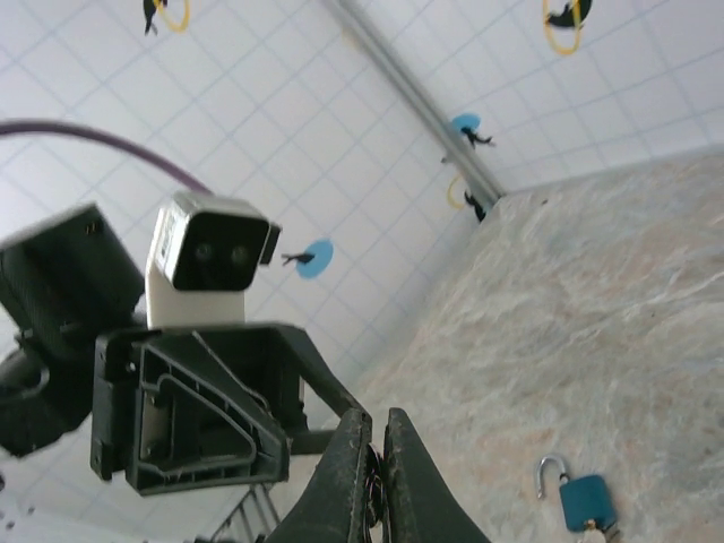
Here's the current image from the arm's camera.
Q1. Given the small blue padlock near 583,498 and the spot at 403,243, return the one farther from the camera. Answer in JSON.
A1. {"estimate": "spot at 403,243"}

Q2. Estimate the true distance between the spot at 32,232 and the small blue padlock near 583,498. [meters] Answer in JSON.
A2. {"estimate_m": 0.42}

Q3. Which sits in front relative to the camera, the spot at 553,325 or the spot at 3,401? Answer in JSON.
A3. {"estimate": "spot at 3,401"}

Q4. From where this photo was taken, how far away is the spot at 441,419? [meters] Answer in JSON.
A4. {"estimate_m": 0.55}

Q5. What's the z-distance of the spot at 32,232 from the camera? [meters] Answer in JSON.
A5. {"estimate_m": 0.23}

Q6. Give the depth of the spot at 84,330 relative to the camera. [meters] Answer in JSON.
A6. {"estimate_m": 0.24}

Q7. how far away is the spot at 623,61 from the camera in this shot
[meters] Answer in JSON.
A7. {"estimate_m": 0.58}

